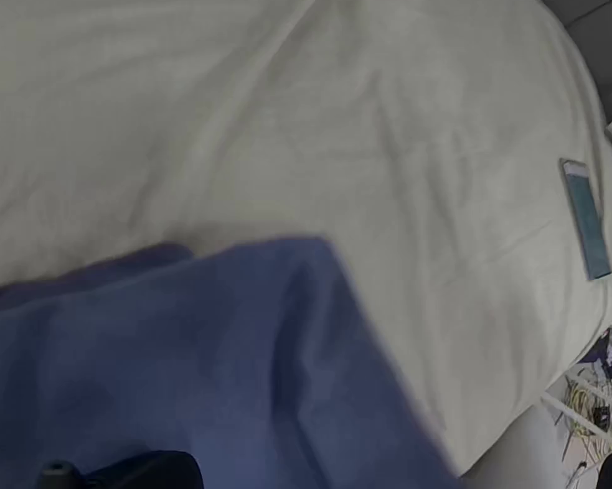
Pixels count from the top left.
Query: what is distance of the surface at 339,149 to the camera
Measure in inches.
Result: about 8.8 inches
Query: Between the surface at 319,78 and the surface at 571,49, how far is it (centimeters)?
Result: about 55.8 centimeters
